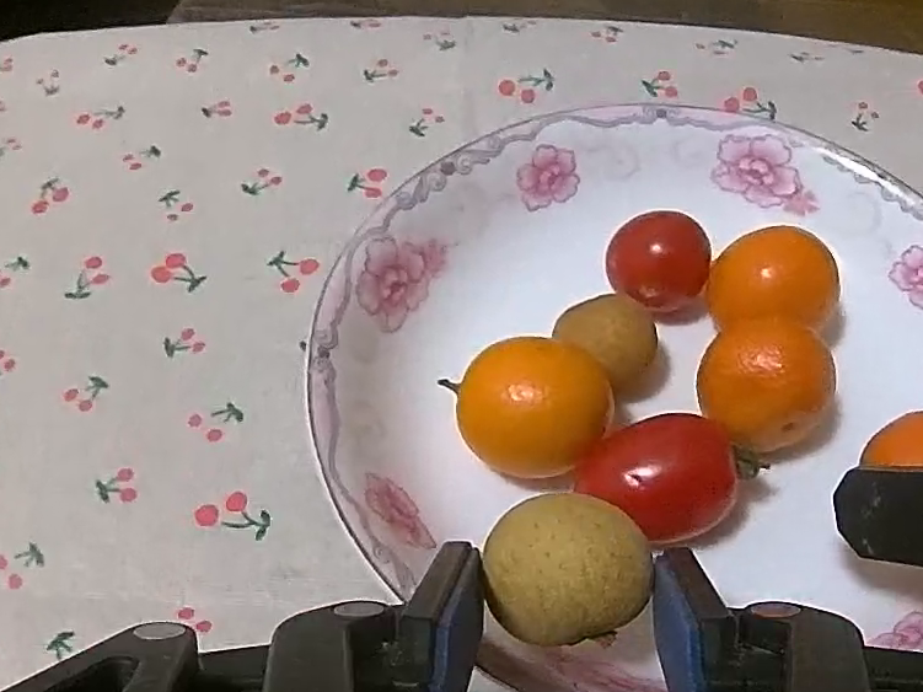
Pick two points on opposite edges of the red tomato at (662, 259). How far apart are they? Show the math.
True span ≈ 2.7 cm
Edge pixels: (616, 233), (704, 283)
Apparent span = √((704 − 616)² + (283 − 233)²) = 101 px
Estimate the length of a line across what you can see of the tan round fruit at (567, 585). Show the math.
True span ≈ 2.6 cm
Edge pixels: (567, 494), (567, 644)
Apparent span = 644 − 494 = 150 px
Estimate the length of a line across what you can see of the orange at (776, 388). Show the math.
True span ≈ 3.2 cm
Edge pixels: (716, 335), (816, 423)
Apparent span = √((816 − 716)² + (423 − 335)²) = 133 px
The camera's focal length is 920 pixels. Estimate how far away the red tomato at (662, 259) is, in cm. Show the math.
Depth = focal length × true span ÷ apparent span = 920 × 2.7 ÷ 101 = 24.6 cm
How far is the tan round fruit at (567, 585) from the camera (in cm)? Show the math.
Depth = focal length × true span ÷ apparent span = 920 × 2.6 ÷ 150 = 15.9 cm
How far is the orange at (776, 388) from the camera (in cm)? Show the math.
Depth = focal length × true span ÷ apparent span = 920 × 3.2 ÷ 133 = 22.1 cm
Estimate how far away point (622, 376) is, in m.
0.229
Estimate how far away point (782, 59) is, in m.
0.338
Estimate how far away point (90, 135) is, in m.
0.301
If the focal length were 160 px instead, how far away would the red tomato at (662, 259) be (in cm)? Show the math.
Depth = focal length × true span ÷ apparent span = 160 × 2.7 ÷ 101 = 4.3 cm
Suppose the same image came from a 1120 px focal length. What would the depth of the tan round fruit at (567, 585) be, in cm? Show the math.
Depth = focal length × true span ÷ apparent span = 1120 × 2.6 ÷ 150 = 19.4 cm
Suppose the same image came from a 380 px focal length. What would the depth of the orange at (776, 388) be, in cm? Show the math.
Depth = focal length × true span ÷ apparent span = 380 × 3.2 ÷ 133 = 9.1 cm
